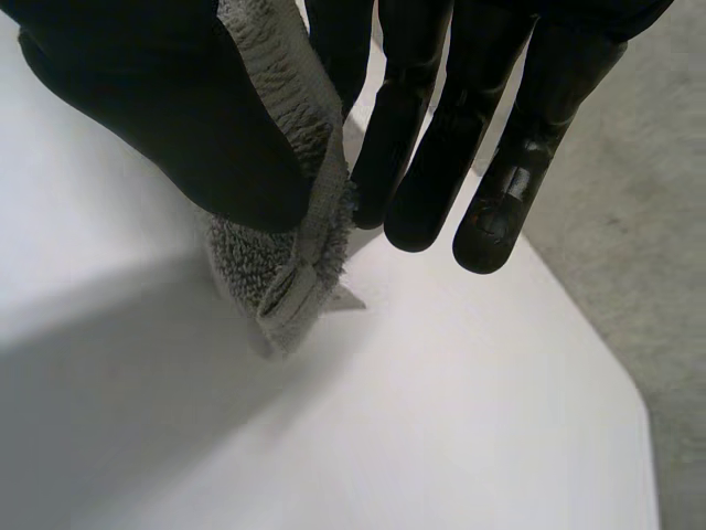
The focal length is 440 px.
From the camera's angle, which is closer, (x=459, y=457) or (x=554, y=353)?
(x=459, y=457)

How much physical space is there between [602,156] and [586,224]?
0.312ft

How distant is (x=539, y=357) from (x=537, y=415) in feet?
0.285

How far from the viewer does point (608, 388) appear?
1.735ft

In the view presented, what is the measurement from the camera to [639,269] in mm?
592

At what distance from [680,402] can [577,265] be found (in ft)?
0.772

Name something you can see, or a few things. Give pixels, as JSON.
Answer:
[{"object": "towel", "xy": [288, 254]}]

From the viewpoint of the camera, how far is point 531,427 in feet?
1.120

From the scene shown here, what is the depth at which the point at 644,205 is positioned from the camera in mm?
569

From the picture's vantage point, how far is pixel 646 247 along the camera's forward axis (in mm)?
581

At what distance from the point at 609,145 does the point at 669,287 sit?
0.683ft

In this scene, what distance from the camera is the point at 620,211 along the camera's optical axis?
0.585 metres

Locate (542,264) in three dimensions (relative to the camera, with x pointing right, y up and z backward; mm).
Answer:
(279, -4, -626)

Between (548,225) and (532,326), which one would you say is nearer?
(532,326)

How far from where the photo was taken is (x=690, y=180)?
538 mm

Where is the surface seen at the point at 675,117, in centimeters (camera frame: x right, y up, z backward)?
(40.1, 17.7, -52.9)

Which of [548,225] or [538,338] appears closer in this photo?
[538,338]

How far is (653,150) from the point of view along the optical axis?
0.549 m
